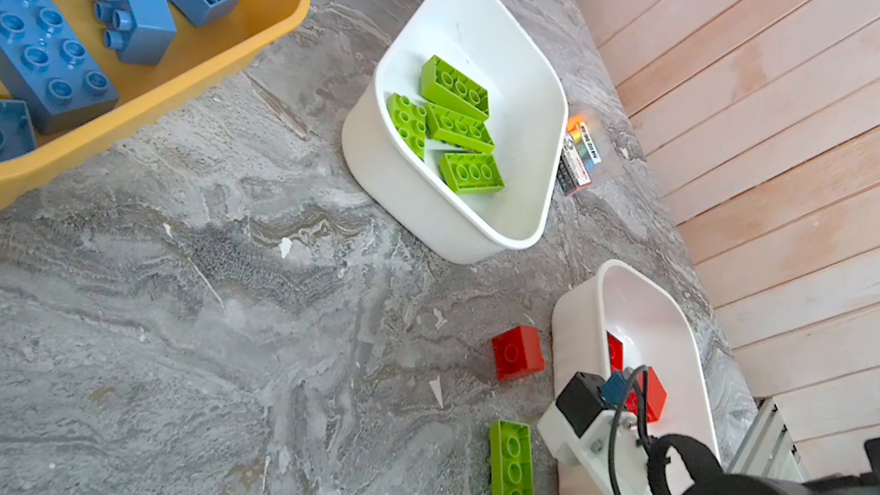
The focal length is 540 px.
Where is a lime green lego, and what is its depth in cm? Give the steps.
Location: (449, 85)
Endpoints: (421, 71), (489, 115)
Size in the image = sqrt((489 - 421)^2 + (115 - 71)^2) = 81 px
Actual size ≈ 7.5 cm
Depth = focal length * actual size / size in the image = 540 * 7.5 / 81 = 50.0 cm
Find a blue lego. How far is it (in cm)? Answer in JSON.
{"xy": [20, 32], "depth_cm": 24.3}
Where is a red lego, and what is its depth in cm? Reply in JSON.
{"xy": [519, 347], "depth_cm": 40.8}
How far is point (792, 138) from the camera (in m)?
0.775
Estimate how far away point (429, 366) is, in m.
0.368
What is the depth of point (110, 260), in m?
0.256
